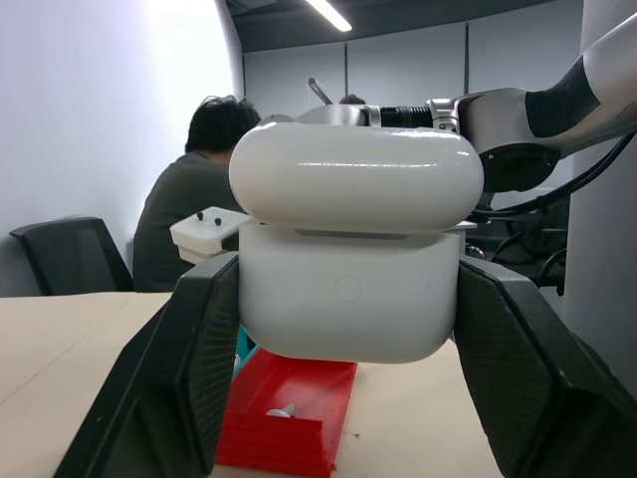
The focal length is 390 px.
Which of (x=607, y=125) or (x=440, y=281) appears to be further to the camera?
(x=607, y=125)

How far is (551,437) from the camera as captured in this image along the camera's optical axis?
6.1 cm

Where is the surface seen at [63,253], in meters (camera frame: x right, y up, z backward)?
(-0.596, -0.025, -0.923)

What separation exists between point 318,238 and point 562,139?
0.907 ft

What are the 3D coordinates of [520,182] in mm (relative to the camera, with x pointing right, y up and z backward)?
(170, 50, -322)

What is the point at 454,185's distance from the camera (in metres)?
0.07

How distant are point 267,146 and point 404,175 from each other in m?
0.03

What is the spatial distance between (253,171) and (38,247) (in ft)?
3.33

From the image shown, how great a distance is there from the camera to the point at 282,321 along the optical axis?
0.09 m

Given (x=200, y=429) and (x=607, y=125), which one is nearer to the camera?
(x=200, y=429)

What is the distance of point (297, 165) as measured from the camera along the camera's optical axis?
3.03 inches

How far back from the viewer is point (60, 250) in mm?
921

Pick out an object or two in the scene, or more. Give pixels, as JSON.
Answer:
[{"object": "seated person", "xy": [188, 213]}]

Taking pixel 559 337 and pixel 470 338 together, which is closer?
pixel 559 337

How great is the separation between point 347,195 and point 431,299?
29mm

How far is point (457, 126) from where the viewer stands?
11.78 inches

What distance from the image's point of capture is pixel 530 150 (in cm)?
29.1

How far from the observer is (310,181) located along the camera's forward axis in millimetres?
77
